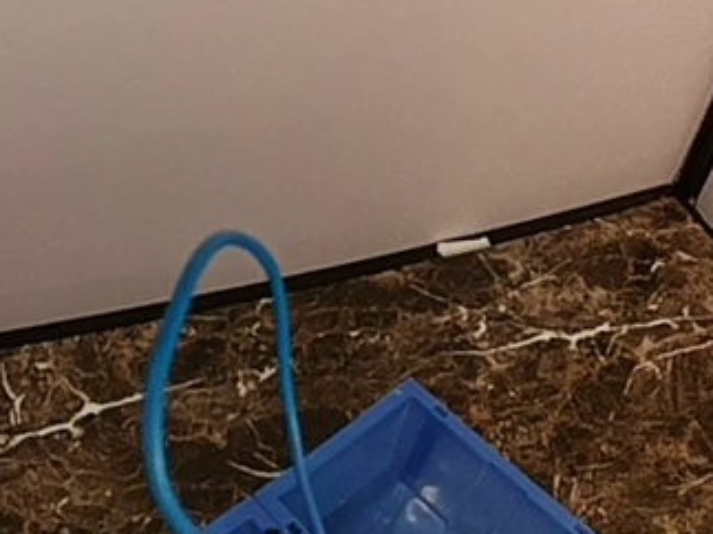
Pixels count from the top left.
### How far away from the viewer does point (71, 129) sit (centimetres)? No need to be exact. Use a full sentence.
The camera sees point (71, 129) at a depth of 56 centimeters.

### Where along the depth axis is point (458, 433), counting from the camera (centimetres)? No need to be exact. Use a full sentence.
Measured from the camera, point (458, 433) is 54 centimeters away.

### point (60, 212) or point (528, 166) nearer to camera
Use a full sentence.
The nearer to the camera, of point (60, 212) and point (528, 166), is point (60, 212).

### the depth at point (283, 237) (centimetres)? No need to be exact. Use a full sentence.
Along the camera's viewing axis, point (283, 237) is 75 centimeters out.

